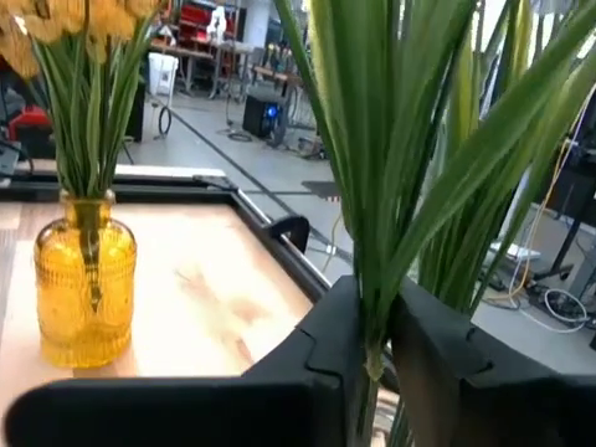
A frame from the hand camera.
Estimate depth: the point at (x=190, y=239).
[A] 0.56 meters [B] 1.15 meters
A
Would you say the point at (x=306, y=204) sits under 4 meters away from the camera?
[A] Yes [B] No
A
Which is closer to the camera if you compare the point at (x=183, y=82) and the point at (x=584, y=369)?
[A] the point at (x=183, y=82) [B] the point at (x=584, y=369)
B
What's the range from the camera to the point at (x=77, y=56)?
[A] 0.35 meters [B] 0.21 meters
B
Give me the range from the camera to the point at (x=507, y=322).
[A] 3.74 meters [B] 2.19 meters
B
